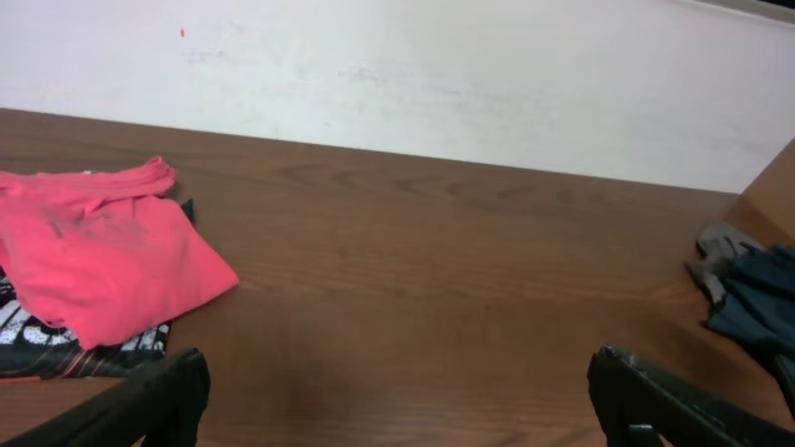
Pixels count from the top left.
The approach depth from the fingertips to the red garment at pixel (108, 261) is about 261 mm.
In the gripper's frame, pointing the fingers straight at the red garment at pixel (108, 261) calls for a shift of 284 mm to the left and 131 mm down.
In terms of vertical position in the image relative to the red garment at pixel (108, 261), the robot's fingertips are further down.
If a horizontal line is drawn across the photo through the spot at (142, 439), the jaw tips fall above it.
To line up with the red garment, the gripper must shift left.
